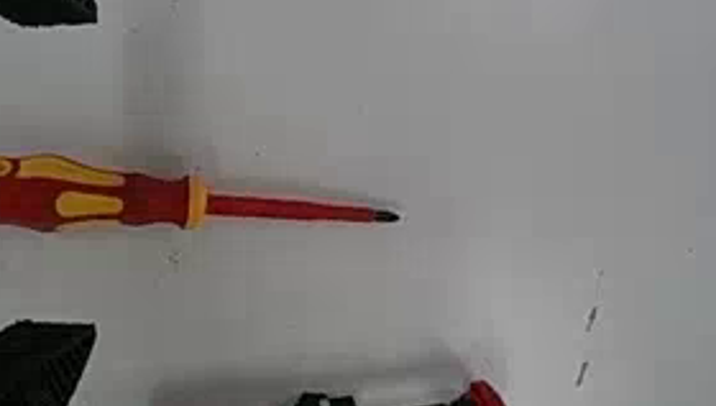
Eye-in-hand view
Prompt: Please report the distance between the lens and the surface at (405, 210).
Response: 299 mm.

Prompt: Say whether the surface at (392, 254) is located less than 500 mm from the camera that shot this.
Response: Yes.

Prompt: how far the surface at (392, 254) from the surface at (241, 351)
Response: 94 mm.

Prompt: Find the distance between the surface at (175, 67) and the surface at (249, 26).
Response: 39 mm.

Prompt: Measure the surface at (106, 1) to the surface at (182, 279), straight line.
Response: 134 mm.

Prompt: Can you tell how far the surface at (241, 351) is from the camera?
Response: 286 mm.

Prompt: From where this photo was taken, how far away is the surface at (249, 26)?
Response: 248 mm.

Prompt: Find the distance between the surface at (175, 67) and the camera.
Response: 241 mm.

